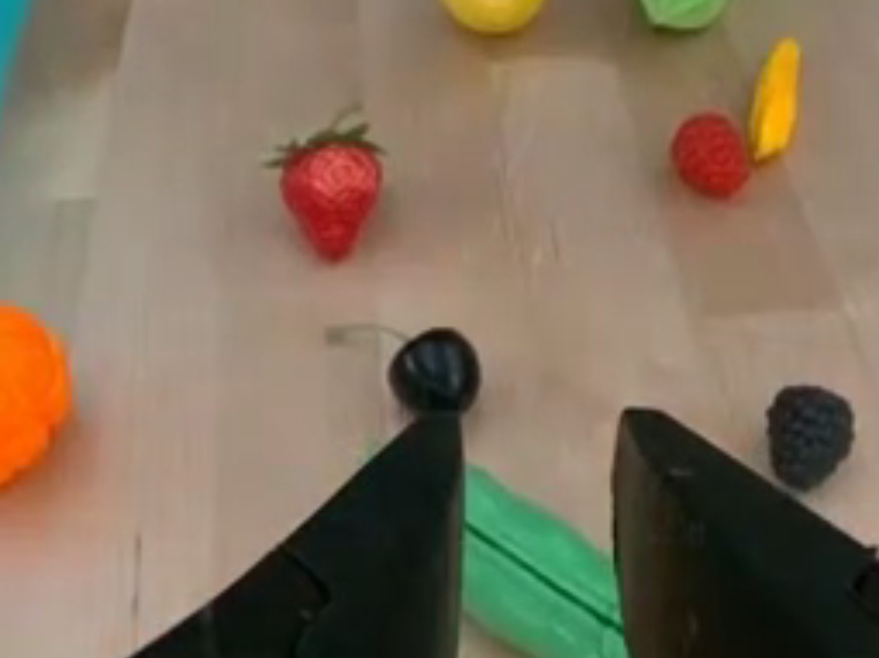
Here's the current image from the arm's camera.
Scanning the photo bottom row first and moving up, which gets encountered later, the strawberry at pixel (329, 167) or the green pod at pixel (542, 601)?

the strawberry

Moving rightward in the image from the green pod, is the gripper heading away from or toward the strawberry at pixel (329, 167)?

away from

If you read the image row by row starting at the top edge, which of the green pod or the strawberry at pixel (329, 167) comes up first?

the strawberry

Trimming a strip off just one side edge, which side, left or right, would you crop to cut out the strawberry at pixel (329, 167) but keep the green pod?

left

